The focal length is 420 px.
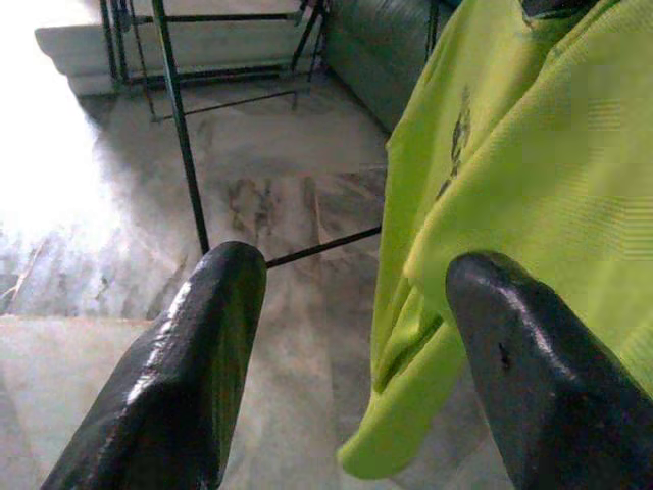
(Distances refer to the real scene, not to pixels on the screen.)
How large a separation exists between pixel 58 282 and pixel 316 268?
0.524m

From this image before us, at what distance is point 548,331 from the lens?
64 mm

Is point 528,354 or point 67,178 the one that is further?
point 67,178

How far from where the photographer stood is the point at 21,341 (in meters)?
0.722

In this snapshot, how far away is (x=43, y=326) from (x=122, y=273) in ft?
0.541

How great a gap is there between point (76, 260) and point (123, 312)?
16.7 cm

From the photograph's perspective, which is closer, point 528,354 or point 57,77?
point 528,354

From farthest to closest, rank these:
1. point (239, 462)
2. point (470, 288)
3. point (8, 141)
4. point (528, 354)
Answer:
point (8, 141), point (239, 462), point (470, 288), point (528, 354)

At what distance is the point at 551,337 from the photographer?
0.063 meters

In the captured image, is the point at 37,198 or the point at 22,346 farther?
the point at 37,198

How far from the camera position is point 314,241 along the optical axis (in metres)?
0.999

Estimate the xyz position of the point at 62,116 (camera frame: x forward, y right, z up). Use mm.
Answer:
(1114, -729, 347)

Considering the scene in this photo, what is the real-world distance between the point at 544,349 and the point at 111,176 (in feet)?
3.675

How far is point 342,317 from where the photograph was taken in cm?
88.1

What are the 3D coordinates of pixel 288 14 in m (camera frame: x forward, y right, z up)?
(1.234, -0.128, 0.690)

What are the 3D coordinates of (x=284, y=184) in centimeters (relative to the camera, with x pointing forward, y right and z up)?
(110.9, -12.5, 16.1)

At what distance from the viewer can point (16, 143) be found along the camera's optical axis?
1.020 metres

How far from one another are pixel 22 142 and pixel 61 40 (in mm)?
283

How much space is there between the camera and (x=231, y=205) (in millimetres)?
1018

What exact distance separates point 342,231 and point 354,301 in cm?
20.5

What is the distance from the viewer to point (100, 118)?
1136mm

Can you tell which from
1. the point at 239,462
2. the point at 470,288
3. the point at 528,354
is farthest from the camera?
the point at 239,462

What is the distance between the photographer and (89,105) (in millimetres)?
1165
